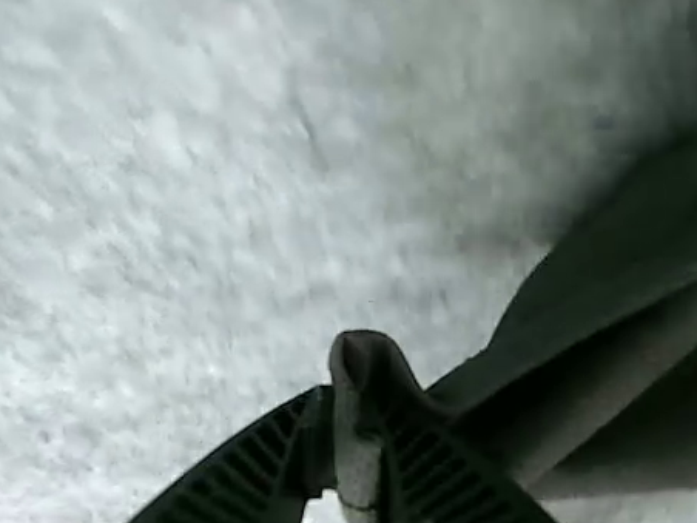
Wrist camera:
Can you tell how far the spot at <73, 329> is from the camera (centimetres)?
15.7
From the camera's point of view, which is nearer: the spot at <475, 232> or the spot at <373, 488>?
spot at <373, 488>
farther from camera: the spot at <526, 164> than the spot at <3, 429>? Reply YES or NO.
NO
How far away from the viewer does the spot at <188, 173> sit (centimetres)?
13.1
Can you measure the spot at <526, 164> to the spot at <188, 173> (centimetres)?
6.4
I want to know how far the spot at <23, 193> is from the camera. [centimetres]
13.2
Taking depth into account, what's the distance between the spot at <475, 232> and the spot at <73, 329> (centimetres)?
9.0
